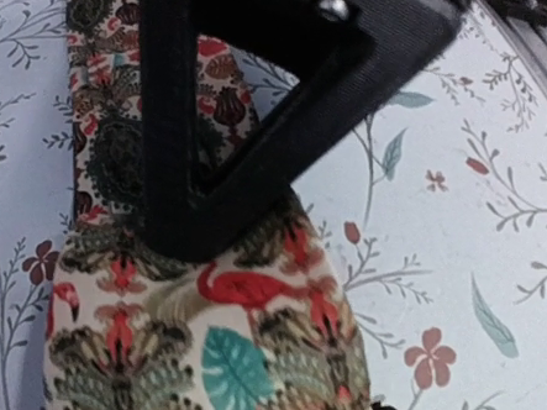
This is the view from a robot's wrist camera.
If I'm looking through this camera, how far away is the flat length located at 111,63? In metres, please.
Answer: 0.159 m
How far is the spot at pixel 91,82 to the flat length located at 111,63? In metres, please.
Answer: 0.012 m
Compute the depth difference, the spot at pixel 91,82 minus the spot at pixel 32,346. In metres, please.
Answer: 0.052 m
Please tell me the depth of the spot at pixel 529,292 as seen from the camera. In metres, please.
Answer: 0.132 m
